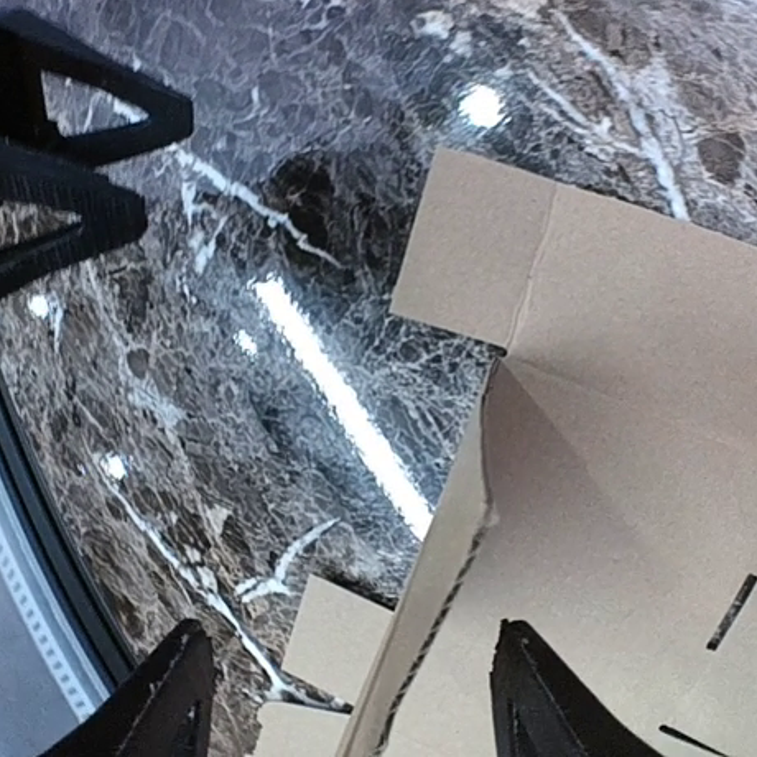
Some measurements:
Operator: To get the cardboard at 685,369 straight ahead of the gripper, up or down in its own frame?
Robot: up
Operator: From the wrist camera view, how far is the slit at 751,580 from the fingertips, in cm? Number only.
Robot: 13.6
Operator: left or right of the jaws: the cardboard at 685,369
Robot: right
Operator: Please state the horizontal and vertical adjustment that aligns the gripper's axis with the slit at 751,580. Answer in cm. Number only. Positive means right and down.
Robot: 12.7, 3.6
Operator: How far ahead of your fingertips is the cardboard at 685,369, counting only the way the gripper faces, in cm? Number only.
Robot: 7.4
